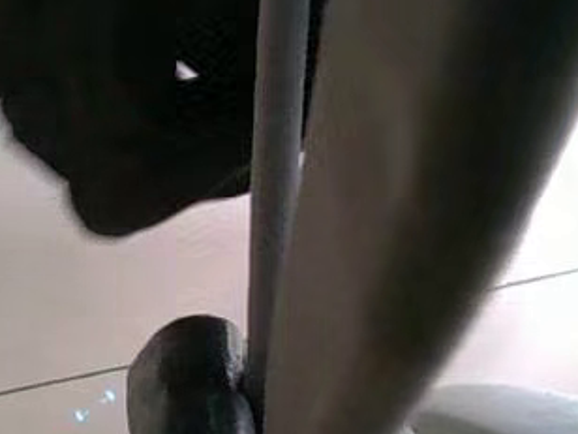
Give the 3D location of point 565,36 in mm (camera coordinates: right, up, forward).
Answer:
(16, 11, 49)

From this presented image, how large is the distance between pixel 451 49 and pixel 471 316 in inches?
0.83

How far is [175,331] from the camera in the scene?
0.305ft

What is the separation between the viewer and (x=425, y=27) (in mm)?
52

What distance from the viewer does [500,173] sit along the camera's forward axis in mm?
53

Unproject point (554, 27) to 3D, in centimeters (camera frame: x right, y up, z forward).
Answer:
(1.5, 1.1, 4.9)

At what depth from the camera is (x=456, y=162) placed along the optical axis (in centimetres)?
5.3

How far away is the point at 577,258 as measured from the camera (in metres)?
0.98

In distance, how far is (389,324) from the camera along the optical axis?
0.06 m

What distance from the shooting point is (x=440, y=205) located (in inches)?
2.15

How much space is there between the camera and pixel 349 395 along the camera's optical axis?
62 mm

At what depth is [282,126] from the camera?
0.08m

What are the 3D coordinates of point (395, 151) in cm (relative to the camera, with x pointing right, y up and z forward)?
(0.7, 0.4, 5.6)
